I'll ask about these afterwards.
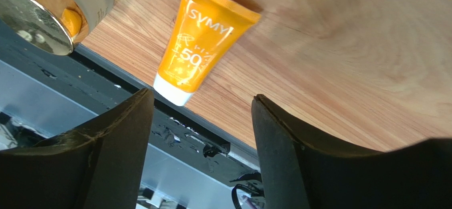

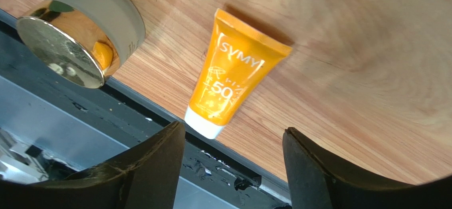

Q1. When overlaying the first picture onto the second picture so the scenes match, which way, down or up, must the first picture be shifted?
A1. down

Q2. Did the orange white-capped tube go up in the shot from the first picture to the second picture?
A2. no

